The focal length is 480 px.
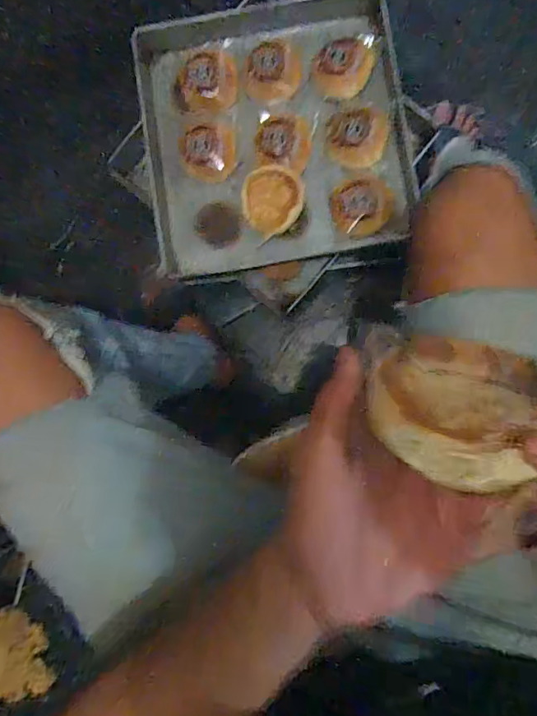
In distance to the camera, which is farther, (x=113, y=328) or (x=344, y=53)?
(x=344, y=53)

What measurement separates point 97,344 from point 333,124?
0.50m

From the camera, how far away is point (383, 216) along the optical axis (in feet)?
2.48

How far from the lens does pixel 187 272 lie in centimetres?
78.3

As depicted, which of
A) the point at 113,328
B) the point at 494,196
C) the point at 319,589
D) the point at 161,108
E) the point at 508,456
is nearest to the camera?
the point at 508,456

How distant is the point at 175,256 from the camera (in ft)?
2.54

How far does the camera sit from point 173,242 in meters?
0.78

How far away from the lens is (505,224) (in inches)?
16.42

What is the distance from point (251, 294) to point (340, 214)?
0.21 m

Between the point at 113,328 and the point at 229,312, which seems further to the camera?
the point at 229,312

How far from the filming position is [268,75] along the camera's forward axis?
74.1 centimetres

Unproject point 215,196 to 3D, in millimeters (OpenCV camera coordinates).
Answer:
(-88, -268, 777)

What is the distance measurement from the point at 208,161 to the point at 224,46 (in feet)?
0.64

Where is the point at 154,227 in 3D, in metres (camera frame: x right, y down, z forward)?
(-0.179, -0.206, 0.746)

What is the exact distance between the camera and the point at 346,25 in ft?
2.66

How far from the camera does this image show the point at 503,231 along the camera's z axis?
420 millimetres

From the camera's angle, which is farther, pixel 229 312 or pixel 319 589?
pixel 229 312

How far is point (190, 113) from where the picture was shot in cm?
78.2

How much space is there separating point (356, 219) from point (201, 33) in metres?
0.43

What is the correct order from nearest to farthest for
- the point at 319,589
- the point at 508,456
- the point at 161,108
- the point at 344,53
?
the point at 508,456 < the point at 319,589 < the point at 344,53 < the point at 161,108

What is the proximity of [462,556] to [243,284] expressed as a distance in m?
0.62

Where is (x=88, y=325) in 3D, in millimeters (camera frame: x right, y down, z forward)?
(-209, -40, 565)

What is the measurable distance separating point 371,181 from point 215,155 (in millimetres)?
256
